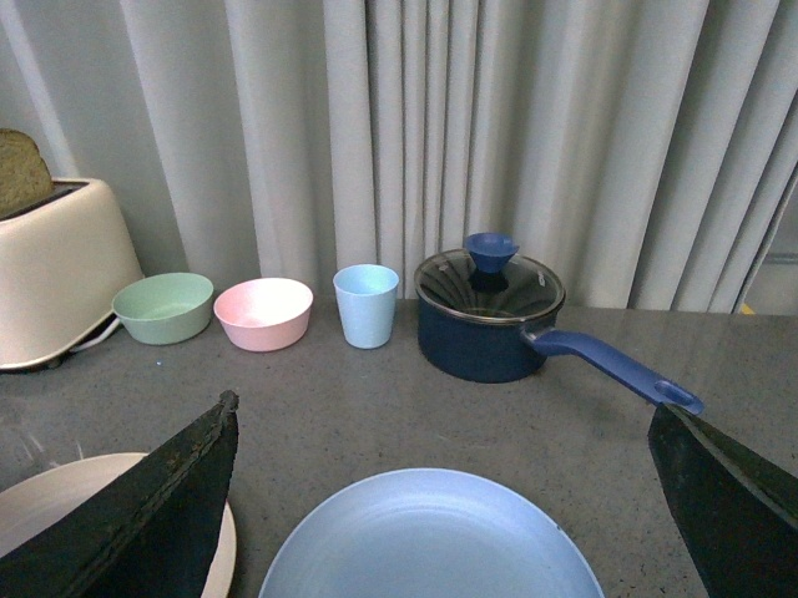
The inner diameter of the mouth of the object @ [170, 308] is 10 cm.
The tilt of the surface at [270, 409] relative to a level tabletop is 0 degrees.
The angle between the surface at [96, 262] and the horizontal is 86 degrees.
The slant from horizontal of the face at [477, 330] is 85 degrees.
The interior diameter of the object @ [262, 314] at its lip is 11 cm.
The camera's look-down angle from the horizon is 30 degrees.
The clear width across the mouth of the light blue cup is 7 cm.
